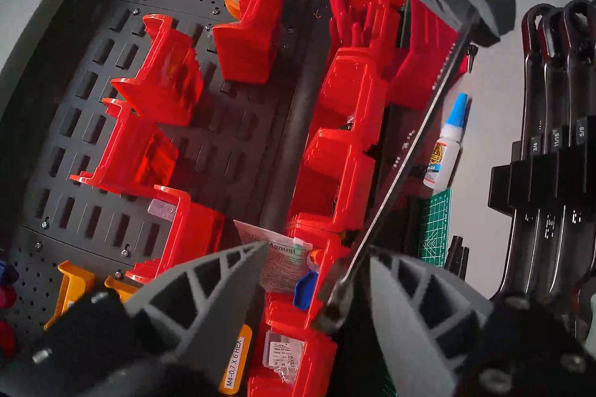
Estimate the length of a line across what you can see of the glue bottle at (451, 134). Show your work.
Actual span ≈ 11.1 cm
Endpoints: (433, 189), (465, 93)
Span in pixels = sqrt((465 - 433)^2 + (189 - 93)^2) = 101 px
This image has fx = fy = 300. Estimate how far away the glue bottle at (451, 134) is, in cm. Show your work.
Distance = focal length * actual span / span in pixels = 300 * 11.1 / 101 = 33.0 cm
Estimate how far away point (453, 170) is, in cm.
32.8
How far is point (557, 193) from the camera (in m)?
0.143
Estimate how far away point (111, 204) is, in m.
0.457
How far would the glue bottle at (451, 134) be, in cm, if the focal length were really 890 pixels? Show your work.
Distance = focal length * actual span / span in pixels = 890 * 11.1 / 101 = 97.8 cm
